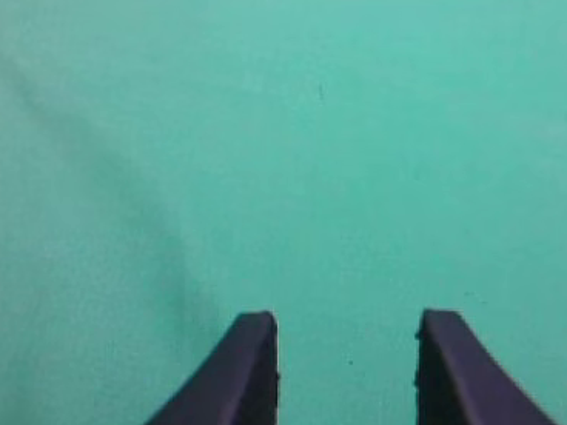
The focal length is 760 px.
Q: What's the camera's distance to point 523,40, in centimetres?
A: 43.5 cm.
Q: In this picture, how far from the camera is point 111,257, in centimetres?
A: 30.9 cm.
Q: Quick one: depth of point 145,142, in centimetres?
A: 36.3 cm.
Q: Where along the depth axis is point 136,211, counting from the camera, in centimetres?
A: 32.9 cm.
Q: What is the depth value of point 492,176, in centimetres?
A: 34.8 cm.
Q: From the camera's point of view, is point 53,157 or point 370,274 farther away?
A: Point 53,157.
